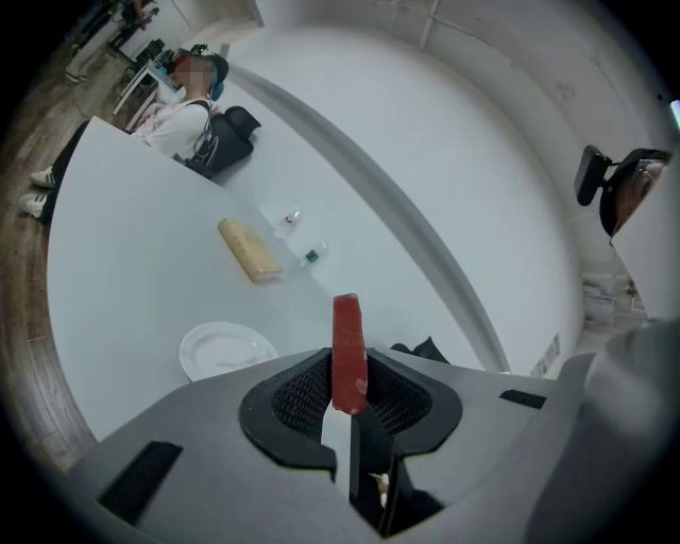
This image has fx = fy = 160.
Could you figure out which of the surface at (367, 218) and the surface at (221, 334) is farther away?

The surface at (367, 218)

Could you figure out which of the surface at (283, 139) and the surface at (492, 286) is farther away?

The surface at (283, 139)

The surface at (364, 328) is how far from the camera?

969 mm

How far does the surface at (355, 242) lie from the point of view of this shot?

961 mm

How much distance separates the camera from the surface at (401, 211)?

951 mm

